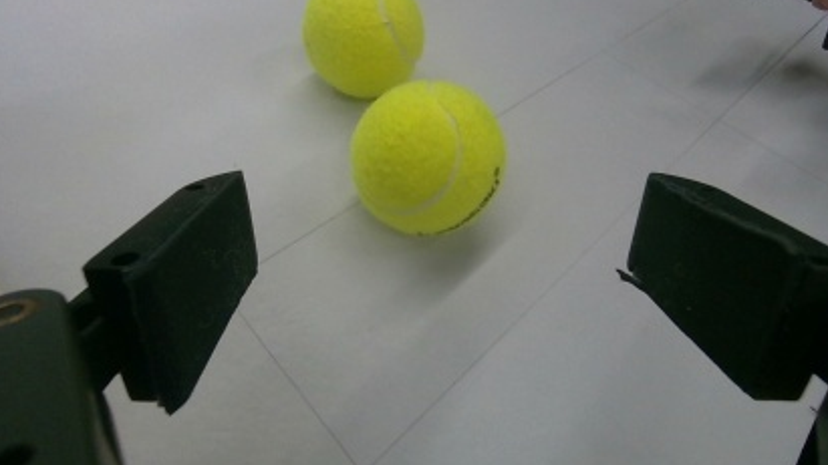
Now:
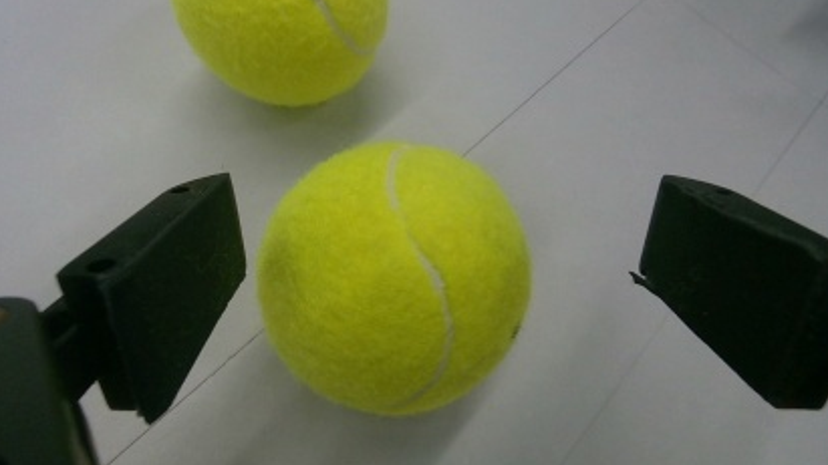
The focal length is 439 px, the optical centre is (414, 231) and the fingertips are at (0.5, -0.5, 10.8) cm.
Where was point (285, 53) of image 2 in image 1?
[367, 52]
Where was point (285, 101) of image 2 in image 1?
[361, 89]
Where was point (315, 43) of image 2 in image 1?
[383, 48]
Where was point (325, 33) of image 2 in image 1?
[390, 43]
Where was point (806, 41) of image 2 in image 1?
[710, 85]
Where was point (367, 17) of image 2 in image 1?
[414, 38]
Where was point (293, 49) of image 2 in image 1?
[372, 50]
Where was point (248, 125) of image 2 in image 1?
[333, 111]
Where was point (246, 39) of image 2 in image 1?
[347, 43]
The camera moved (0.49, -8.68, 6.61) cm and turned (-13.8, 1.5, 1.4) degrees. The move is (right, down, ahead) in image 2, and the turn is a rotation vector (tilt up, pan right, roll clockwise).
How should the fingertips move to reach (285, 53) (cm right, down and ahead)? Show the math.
Match in image 1: (367, 52)
Lens distortion: small
With the camera's turn undone = (367, 52) rotated by (13.8, -1.5, -1.4) degrees = (341, -87)
Parallax in y = -87 - 53 = -140 px
Pixels from centre = -87 - 231 = -318 px
Depth = (focal length × move down - pixels from centre × move ahead) / parallax = (439 × (-8.68) - (-318) × 6.61) / (-140) = (-3810.52 - (-2101.98)) / (-140) = -1708.54 / (-140) = 12.2 cm
Right of the camera = (x - centre x) × depth / focal length = (285 - 414) × 12.2 / 439 = -3.6 cm
Down from the camera = (y - centre y) × depth / focal length = (53 - 231) × 12.2 / 439 = -4.9 cm
Offset = (right, down, depth) - fingertips = (-3.6, -4.9, 12.2) - (0.5, -0.5, 10.8) = (-4.1, -4.4, 1.4) cm
Between the fingers? no
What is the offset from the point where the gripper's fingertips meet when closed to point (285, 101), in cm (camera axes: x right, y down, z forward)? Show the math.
Match in image 1: (361, 89)
Lens distortion: small
With the camera's turn undone = (361, 89) rotated by (13.8, -1.5, -1.4) degrees = (337, -40)
Parallax in y = -40 - 101 = -141 px
Pixels from centre = -40 - 231 = -271 px
Depth = (focal length × move down - pixels from centre × move ahead) / parallax = (439 × (-8.68) - (-271) × 6.61) / (-141) = (-3810.52 - (-1791.31)) / (-141) = -2019.21 / (-141) = 14.3 cm
Right of the camera = (x - centre x) × depth / focal length = (285 - 414) × 14.3 / 439 = -4.2 cm
Down from the camera = (y - centre y) × depth / focal length = (101 - 231) × 14.3 / 439 = -4.2 cm
Offset = (right, down, depth) - fingertips = (-4.2, -4.2, 14.3) - (0.5, -0.5, 10.8) = (-4.7, -3.7, 3.5) cm
Between the fingers? no
